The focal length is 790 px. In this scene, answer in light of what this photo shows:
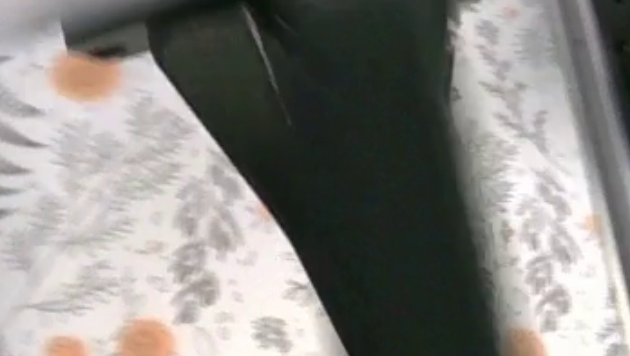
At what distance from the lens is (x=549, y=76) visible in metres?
0.538

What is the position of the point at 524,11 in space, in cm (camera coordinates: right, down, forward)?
(15.1, -12.0, 56.3)

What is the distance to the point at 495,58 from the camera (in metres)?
0.537

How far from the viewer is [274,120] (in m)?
0.134

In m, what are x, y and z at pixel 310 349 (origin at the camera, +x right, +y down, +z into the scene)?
(-0.002, 0.090, 0.415)

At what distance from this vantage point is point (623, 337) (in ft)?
1.481

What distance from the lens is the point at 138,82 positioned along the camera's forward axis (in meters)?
0.478

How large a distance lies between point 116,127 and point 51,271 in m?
0.095

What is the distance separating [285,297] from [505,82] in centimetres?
22.0

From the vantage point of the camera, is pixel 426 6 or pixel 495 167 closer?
pixel 426 6

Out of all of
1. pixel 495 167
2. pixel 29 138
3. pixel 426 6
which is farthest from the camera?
pixel 495 167

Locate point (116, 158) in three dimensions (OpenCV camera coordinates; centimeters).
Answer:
(-11.3, -1.2, 45.0)

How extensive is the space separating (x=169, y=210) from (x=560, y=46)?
0.302 metres

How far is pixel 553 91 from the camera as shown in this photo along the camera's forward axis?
532mm

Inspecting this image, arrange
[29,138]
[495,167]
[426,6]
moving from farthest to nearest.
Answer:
[495,167] → [29,138] → [426,6]

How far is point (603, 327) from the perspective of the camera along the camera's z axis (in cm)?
45.1

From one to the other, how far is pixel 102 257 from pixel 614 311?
11.57 inches

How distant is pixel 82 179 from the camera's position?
440 mm

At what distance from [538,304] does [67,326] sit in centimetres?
26.0

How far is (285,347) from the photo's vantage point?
41.3 centimetres

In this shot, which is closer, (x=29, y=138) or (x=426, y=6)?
(x=426, y=6)
